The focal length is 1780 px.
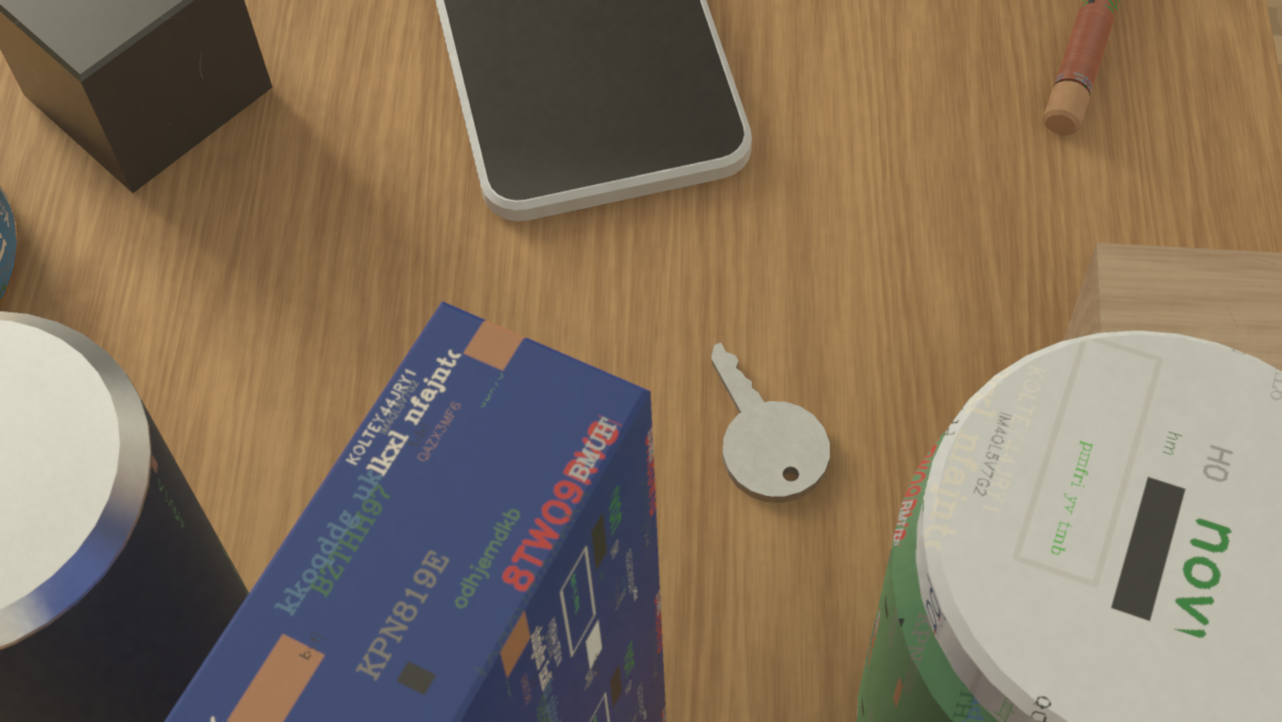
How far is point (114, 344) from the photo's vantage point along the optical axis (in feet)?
1.479

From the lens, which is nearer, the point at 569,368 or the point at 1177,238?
the point at 569,368

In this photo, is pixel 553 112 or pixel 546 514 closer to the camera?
pixel 546 514

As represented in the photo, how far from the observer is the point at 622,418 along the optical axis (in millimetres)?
244

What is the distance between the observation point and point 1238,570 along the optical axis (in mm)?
293

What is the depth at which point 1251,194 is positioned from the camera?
0.464m

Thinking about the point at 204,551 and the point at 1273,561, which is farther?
the point at 204,551

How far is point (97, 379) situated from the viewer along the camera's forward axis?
0.997 ft

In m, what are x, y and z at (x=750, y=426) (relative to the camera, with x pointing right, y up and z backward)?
(0.026, -0.016, -0.430)

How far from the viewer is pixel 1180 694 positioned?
0.283 metres

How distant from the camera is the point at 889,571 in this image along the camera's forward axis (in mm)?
323

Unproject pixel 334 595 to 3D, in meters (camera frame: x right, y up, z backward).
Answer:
(-0.040, -0.030, -0.232)

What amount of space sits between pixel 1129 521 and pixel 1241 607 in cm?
2.2

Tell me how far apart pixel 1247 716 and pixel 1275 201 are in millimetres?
218

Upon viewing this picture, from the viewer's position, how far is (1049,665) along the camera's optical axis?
0.938 ft

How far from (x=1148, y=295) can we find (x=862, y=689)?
10.7 centimetres

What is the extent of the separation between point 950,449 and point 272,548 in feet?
0.603
